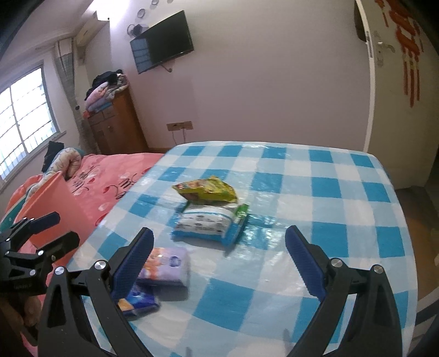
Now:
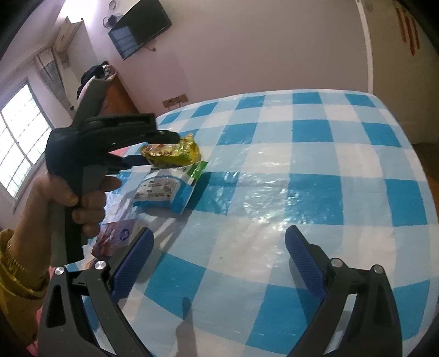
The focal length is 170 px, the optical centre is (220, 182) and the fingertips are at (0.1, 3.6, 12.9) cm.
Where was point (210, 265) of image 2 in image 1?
[258, 287]
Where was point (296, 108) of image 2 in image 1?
[313, 165]
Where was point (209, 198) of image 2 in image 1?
[252, 235]
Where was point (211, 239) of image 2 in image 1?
[257, 268]
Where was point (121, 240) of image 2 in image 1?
[172, 267]
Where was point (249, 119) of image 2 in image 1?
[275, 170]
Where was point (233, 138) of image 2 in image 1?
[263, 185]
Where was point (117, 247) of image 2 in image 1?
[167, 273]
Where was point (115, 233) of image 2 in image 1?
[163, 259]
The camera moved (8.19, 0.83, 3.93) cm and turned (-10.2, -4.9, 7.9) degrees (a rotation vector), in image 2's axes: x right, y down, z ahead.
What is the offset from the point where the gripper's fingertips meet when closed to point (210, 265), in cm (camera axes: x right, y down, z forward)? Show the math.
Same point in image 1: (258, 287)
Lens distortion: too large to triangulate
Depth ≈ 13.9 cm
Right of the camera ≈ -0.9 cm
Down from the camera ≈ 7.4 cm
From the fingertips = (right, down, depth) − fingertips = (-0.9, 7.4, 13.9) − (0.1, 3.6, 12.9) = (-1.0, 3.8, 1.0) cm
Is that point where the fingertips would close? no
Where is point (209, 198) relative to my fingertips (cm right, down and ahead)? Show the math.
Same point in image 1: (252, 235)
Lens distortion: small
Corrected for the turn = (252, 235) rotated by (10.2, 4.9, -7.9) degrees = (271, 198)
Parallax in x = 271 − 209 = 62 px
Pixels from centre = 271 − 220 = 51 px
Depth = (focal length × move right − pixels from centre × move ahead) / parallax = (170 × 8.19 − 51 × 3.93) / 62 = (1392.3 − 200.43) / 62 = 1191.87 / 62 = 19.2 cm
Right of the camera = (x − centre x) × depth / focal length = (209 − 220) × 19.2 / 170 = -1.2 cm
Down from the camera = (y − centre y) × depth / focal length = (198 − 182) × 19.2 / 170 = 1.8 cm
From the fingertips = (right, down, depth) − fingertips = (-1.2, 1.8, 19.2) − (0.1, 3.6, 12.9) = (-1.3, -1.8, 6.3) cm
Is that point where the fingertips would close? no
